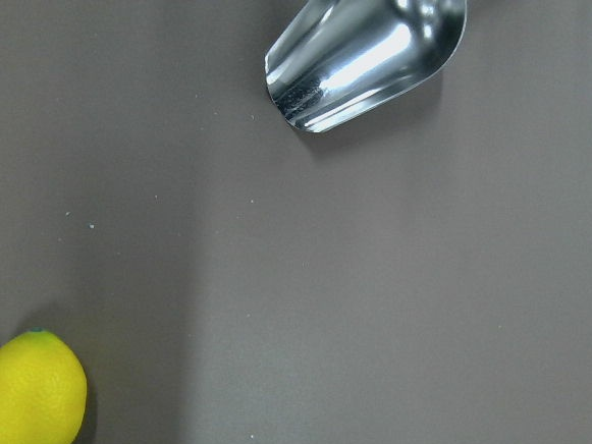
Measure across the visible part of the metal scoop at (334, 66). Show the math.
True span ≈ 12.5 cm
Opposite edges: (265, 66), (442, 66)
Apparent span = 442 − 265 = 177 px
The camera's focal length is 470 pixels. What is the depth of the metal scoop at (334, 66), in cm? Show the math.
Distance = focal length × true span / apparent span = 470 × 12.5 / 177 = 33.2 cm
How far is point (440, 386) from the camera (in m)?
0.38
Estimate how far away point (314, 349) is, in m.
0.36
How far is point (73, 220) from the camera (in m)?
0.34
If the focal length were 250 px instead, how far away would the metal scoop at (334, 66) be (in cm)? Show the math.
Distance = focal length × true span / apparent span = 250 × 12.5 / 177 = 17.7 cm
